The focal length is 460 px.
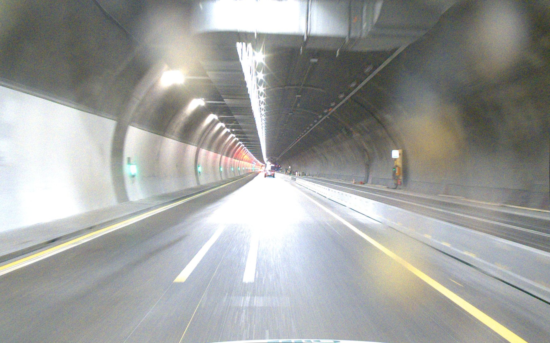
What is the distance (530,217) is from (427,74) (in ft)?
33.6

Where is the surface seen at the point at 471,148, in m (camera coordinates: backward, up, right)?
(-24.59, 1.03, 10.22)

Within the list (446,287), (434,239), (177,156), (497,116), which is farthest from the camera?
(177,156)

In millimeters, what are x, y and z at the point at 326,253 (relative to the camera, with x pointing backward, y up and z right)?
(-8450, -1484, 857)

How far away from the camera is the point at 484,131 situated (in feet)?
73.9

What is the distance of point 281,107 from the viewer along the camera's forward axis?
51.1 m

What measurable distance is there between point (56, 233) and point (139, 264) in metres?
3.68

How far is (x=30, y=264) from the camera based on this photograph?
7.19m

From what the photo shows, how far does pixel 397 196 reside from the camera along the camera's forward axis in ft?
90.0

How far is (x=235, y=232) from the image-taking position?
11.2 metres

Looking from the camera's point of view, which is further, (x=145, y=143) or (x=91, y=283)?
(x=145, y=143)

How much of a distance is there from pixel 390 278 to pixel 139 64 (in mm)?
12389

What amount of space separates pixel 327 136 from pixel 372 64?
3798cm

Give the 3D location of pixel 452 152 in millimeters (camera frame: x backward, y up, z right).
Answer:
(-27137, 914, 10167)

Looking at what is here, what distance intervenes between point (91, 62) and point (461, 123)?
18.9 metres

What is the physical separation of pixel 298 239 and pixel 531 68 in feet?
38.9

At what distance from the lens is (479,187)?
2389 cm

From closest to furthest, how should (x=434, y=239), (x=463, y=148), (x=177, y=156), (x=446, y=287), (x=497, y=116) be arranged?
(x=446, y=287)
(x=434, y=239)
(x=497, y=116)
(x=463, y=148)
(x=177, y=156)

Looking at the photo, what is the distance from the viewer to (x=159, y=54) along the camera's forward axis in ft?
55.6

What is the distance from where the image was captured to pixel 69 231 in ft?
34.2

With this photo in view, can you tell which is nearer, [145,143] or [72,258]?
[72,258]

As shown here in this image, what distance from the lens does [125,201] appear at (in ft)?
59.7

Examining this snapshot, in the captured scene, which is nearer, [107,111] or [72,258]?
[72,258]
